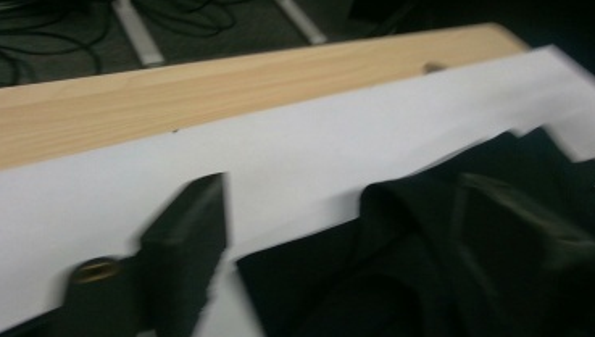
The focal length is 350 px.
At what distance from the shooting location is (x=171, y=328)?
0.070 m

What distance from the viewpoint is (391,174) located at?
0.290 meters

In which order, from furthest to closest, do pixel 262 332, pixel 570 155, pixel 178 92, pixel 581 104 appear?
pixel 581 104, pixel 570 155, pixel 178 92, pixel 262 332

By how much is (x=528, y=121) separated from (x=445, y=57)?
0.492 feet

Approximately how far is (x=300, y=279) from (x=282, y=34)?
5.021 ft

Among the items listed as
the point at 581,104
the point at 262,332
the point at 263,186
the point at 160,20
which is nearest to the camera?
the point at 262,332

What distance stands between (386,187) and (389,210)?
18mm

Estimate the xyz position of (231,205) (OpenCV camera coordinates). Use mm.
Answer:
(-44, 25, 238)

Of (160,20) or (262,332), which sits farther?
(160,20)

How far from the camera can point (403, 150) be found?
1.025 feet

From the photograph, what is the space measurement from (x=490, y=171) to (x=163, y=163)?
0.843 feet

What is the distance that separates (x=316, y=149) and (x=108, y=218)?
0.156 metres

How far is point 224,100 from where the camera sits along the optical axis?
0.328 meters

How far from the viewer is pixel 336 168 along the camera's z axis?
0.917ft

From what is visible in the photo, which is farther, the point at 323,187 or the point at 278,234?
the point at 323,187

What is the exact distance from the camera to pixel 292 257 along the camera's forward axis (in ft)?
0.732

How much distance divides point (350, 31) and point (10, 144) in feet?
5.311

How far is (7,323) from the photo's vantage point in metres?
0.171

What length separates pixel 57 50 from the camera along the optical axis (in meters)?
1.224

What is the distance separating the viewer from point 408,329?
0.210m

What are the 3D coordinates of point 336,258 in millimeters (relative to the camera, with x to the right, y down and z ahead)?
(26, 60, 230)

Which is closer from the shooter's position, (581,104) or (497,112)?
(497,112)

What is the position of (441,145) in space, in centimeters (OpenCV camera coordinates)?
(13.8, -2.2, 32.9)
